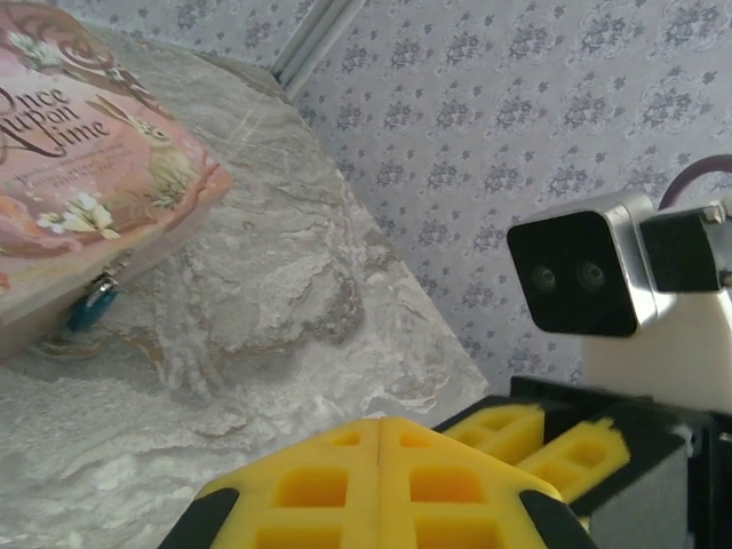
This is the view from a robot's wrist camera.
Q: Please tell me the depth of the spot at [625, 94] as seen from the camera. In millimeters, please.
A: Around 528mm.
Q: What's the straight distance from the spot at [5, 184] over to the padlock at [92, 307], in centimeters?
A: Around 7.8cm.
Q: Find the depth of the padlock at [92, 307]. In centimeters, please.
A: Around 26.3cm.
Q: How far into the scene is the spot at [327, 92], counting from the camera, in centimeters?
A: Around 73.1cm.
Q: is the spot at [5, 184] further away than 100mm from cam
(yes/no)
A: Yes.
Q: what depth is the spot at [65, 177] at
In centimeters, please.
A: Around 24.8cm.
